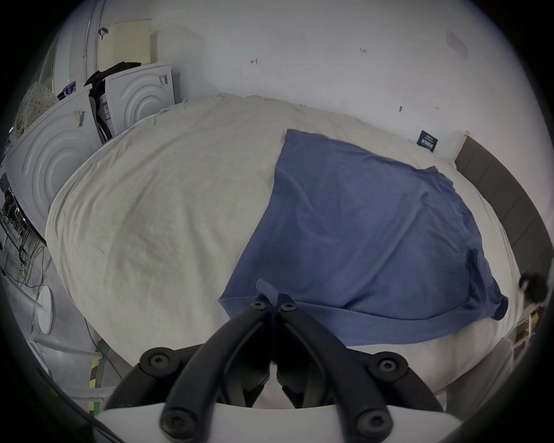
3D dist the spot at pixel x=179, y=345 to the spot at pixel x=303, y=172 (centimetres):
29.8
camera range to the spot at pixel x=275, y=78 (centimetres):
77.5
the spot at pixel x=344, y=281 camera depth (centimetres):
16.4
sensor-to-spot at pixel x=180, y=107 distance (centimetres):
61.8
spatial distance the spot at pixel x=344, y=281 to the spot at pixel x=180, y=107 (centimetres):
98.6
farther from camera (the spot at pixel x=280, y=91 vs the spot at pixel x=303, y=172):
spot at pixel x=280, y=91
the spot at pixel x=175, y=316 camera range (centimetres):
12.4
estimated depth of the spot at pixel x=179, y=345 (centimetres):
10.7
